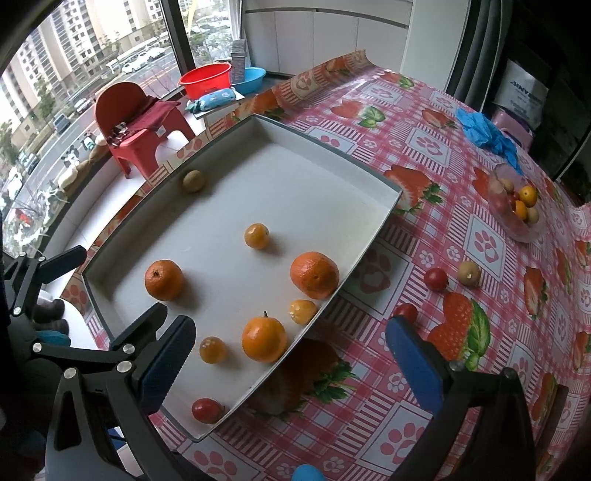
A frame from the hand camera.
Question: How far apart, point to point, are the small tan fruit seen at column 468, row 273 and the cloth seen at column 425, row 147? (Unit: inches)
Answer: roughly 8.4 inches

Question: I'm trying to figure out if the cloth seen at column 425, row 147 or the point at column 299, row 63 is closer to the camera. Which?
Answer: Should be the cloth seen at column 425, row 147.

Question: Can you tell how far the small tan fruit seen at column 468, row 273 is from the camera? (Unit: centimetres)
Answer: It's about 17.7 centimetres away.

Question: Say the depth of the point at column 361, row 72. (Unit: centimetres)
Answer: About 39.5 centimetres.

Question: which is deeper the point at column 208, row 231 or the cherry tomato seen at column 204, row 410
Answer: Probably the point at column 208, row 231.

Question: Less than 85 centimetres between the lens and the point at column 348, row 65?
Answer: Yes

